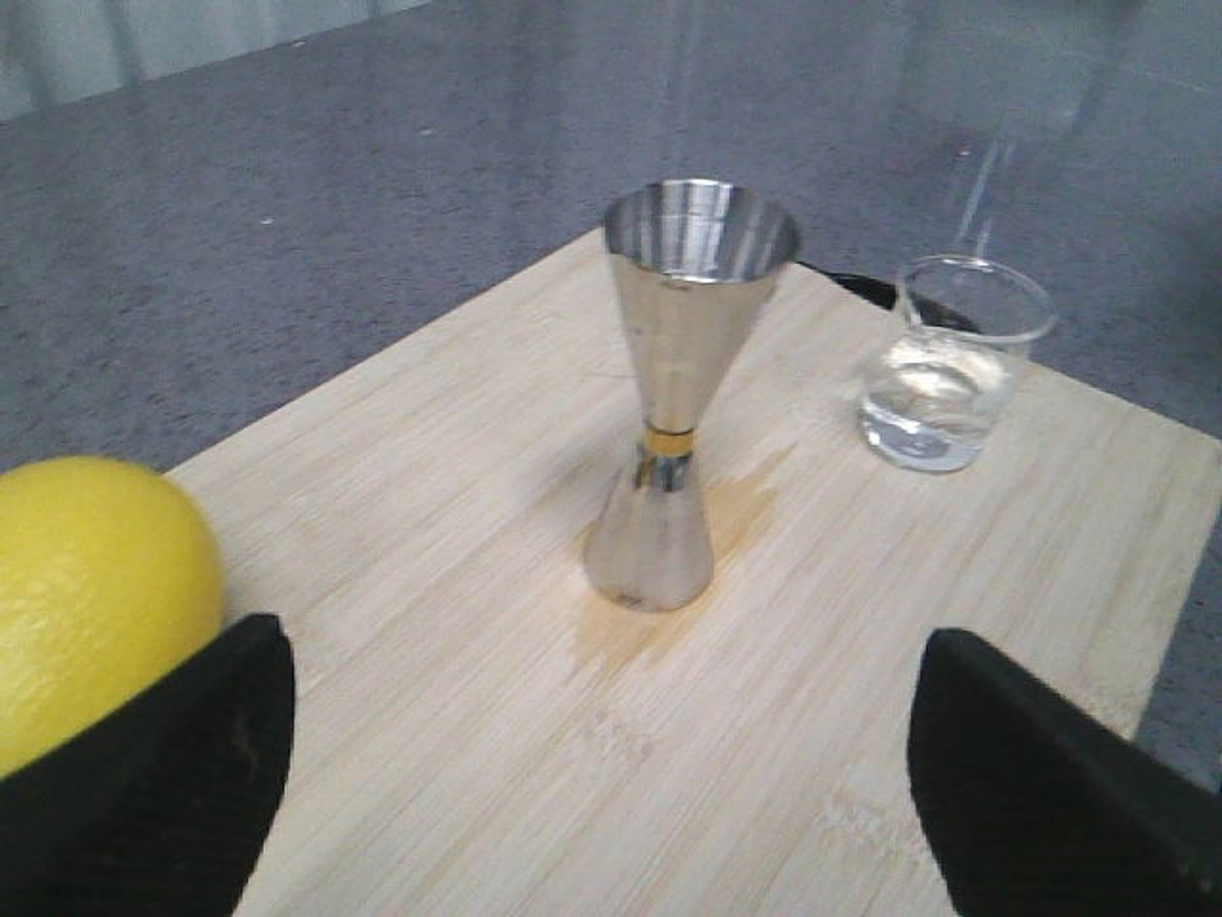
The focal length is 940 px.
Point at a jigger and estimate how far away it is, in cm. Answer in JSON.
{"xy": [673, 392], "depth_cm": 23.5}
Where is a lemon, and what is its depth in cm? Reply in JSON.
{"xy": [86, 595], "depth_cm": 19.6}
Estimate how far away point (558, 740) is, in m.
0.244
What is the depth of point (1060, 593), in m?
0.293
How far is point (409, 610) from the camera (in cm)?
27.0
